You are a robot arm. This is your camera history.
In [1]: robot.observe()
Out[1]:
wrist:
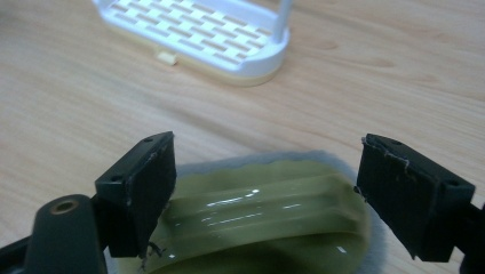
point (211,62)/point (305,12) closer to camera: point (211,62)
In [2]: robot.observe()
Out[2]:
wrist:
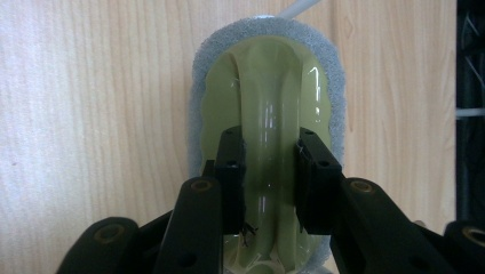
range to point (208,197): 6.6cm
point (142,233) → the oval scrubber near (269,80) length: 6.4cm
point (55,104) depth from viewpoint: 14.7cm
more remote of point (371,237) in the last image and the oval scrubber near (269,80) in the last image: the oval scrubber near (269,80) in the last image
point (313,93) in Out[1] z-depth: 19.5cm
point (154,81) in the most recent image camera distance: 17.0cm
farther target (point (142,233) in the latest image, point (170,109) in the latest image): point (170,109) in the latest image
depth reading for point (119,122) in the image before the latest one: 17.1cm
